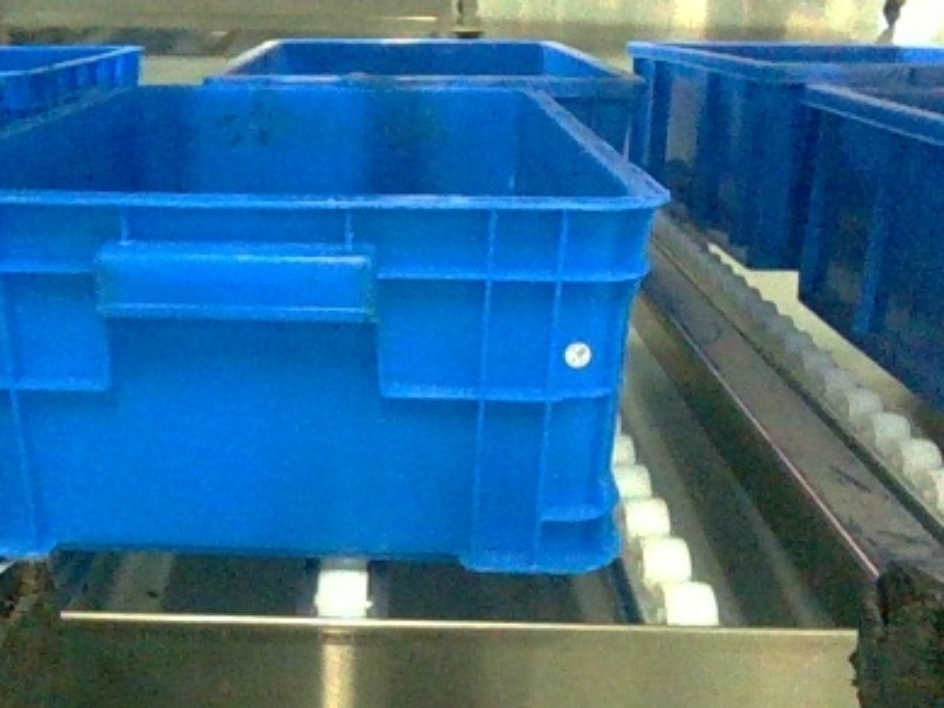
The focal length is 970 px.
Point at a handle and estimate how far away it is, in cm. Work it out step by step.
Position in the image: (168, 280)
Edge pixels: (98, 282), (372, 282)
Size in the image = 372 - 98 = 274 px
True size ~ 10.2 cm
Depth = focal length * true size / size in the image = 970 * 10.2 / 274 = 36.1 cm
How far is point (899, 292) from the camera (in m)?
0.658
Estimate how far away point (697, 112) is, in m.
1.004
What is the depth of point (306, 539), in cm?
42.1
